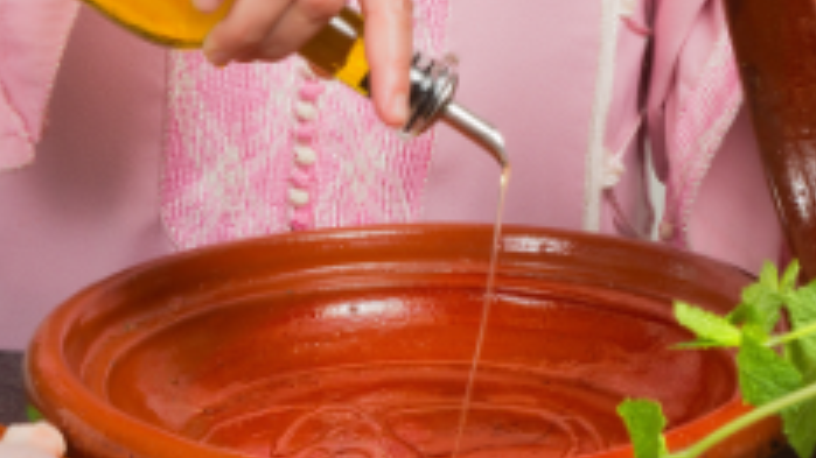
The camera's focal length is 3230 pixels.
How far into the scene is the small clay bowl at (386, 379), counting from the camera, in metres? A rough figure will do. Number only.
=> 1.3
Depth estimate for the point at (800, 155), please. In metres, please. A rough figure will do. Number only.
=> 1.3
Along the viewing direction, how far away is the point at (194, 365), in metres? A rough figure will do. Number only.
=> 1.3
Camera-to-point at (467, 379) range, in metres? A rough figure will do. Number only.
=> 1.3
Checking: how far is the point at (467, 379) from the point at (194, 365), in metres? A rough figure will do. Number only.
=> 0.1
